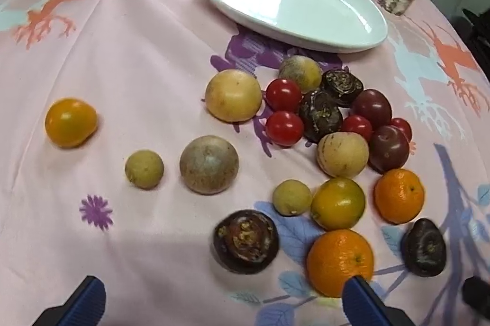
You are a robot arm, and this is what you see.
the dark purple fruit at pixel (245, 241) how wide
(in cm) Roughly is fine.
I'd put it at 4 cm.

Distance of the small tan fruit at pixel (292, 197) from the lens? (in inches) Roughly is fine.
Close to 8 in.

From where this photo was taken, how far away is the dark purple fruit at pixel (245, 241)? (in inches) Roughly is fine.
7 in, roughly.

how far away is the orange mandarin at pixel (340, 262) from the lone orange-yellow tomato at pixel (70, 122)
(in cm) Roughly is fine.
Roughly 21 cm.

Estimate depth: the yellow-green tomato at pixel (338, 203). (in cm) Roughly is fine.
About 18 cm.

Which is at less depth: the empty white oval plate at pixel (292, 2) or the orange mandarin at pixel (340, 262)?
I'd say the orange mandarin.

